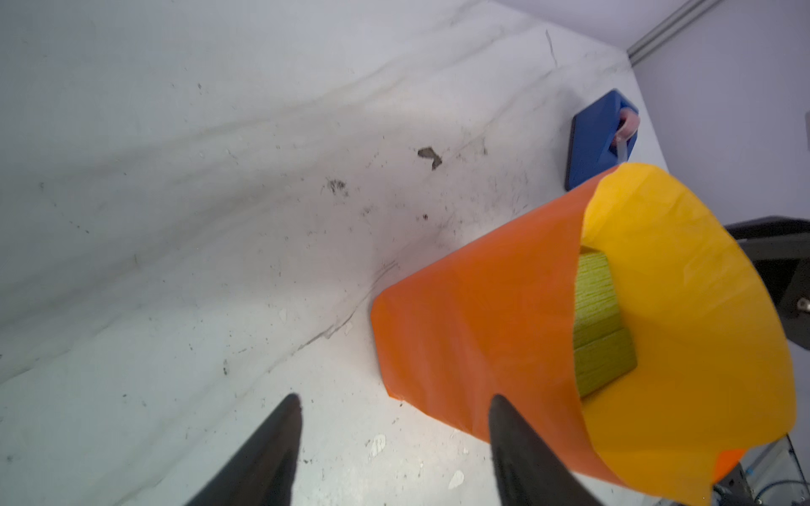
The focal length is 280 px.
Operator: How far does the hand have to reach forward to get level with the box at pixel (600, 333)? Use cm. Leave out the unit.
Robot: 8.4
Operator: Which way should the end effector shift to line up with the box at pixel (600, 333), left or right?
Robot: right
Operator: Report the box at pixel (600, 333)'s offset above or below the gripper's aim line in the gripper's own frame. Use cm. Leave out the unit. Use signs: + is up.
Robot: -4.4
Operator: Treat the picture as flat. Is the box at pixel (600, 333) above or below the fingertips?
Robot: above
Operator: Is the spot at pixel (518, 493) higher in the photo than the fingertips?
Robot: no
